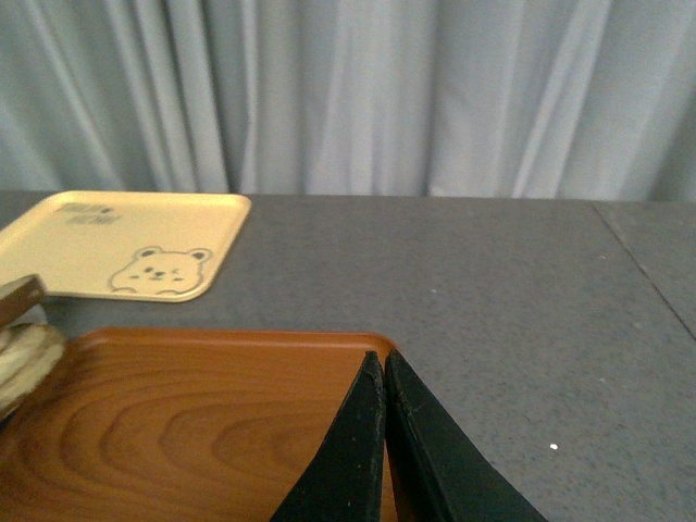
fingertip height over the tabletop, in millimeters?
224
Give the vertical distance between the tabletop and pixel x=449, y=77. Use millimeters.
172
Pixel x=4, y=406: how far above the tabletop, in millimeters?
56
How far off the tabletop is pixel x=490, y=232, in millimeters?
0
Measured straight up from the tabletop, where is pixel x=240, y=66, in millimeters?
180
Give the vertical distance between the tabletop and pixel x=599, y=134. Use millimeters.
103
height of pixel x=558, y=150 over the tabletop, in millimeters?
82
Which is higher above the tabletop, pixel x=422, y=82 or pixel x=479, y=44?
pixel x=479, y=44
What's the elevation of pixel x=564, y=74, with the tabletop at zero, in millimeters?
180
